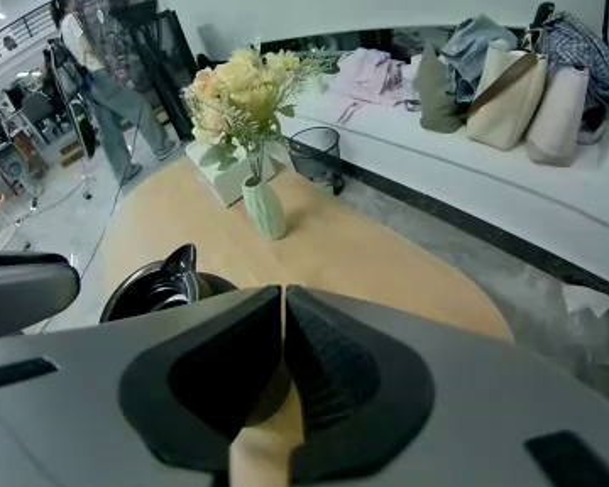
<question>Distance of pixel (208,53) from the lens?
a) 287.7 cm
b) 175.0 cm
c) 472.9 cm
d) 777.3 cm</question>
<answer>b</answer>
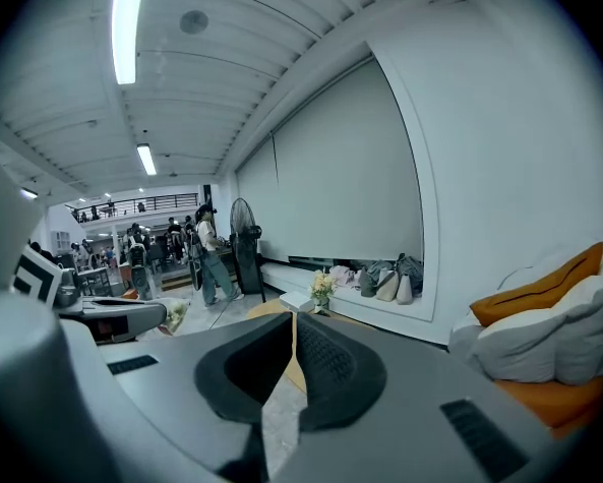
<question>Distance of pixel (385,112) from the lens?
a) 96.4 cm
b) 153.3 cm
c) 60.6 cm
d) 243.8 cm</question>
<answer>a</answer>
